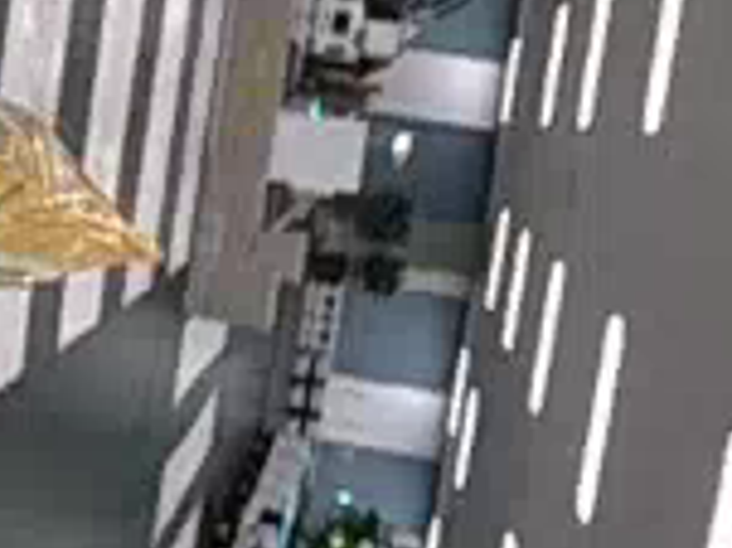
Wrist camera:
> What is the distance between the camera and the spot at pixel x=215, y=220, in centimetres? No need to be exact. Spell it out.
Six hundred ninety-one centimetres.
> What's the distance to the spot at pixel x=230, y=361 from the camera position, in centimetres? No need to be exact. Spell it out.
Nine hundred fifty-two centimetres.
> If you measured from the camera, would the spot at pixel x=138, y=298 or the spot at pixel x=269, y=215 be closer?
The spot at pixel x=138, y=298.
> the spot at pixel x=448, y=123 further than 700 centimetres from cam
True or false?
True.
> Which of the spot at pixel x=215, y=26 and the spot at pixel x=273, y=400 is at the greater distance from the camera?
The spot at pixel x=273, y=400.
